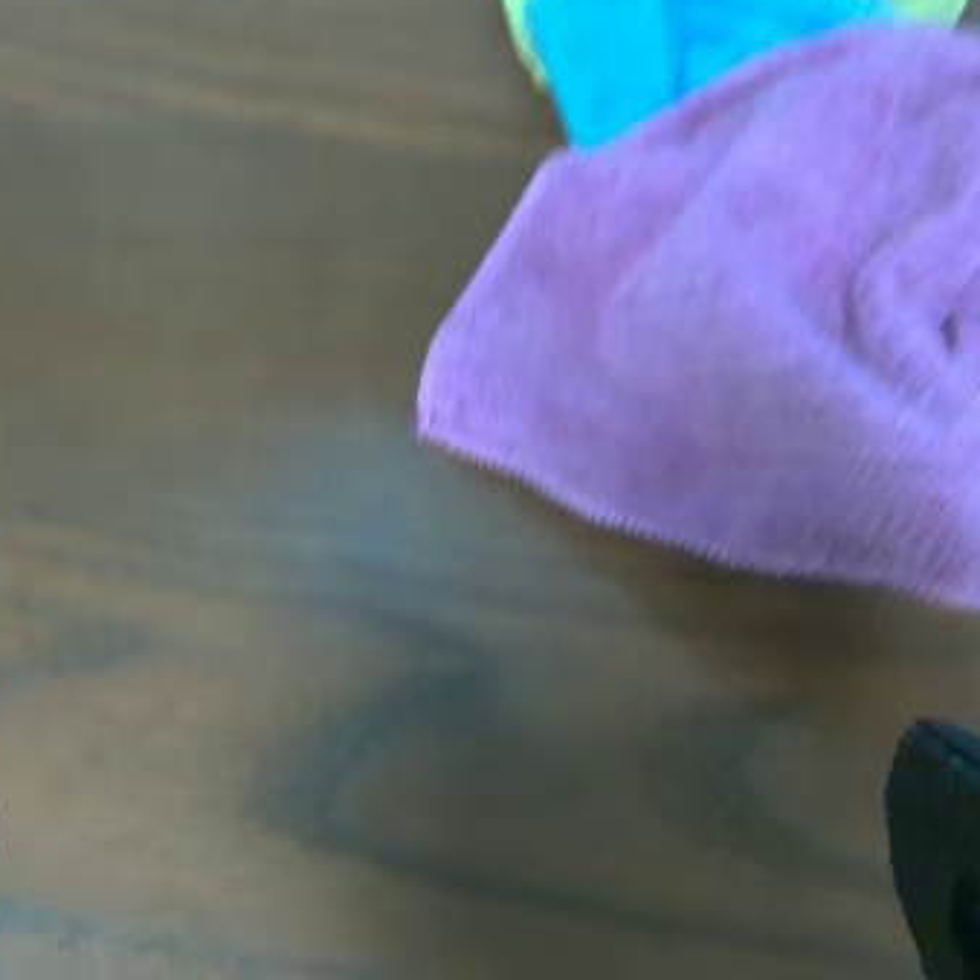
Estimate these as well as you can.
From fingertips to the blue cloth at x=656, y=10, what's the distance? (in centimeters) Roughly 28.6 cm.
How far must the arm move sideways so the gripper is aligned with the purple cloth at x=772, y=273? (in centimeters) Right by 8.8 cm.
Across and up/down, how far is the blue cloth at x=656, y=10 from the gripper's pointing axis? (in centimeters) Right by 7.5 cm; up by 7.6 cm.
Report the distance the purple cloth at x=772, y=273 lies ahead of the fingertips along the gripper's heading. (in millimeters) Roughly 165 mm.
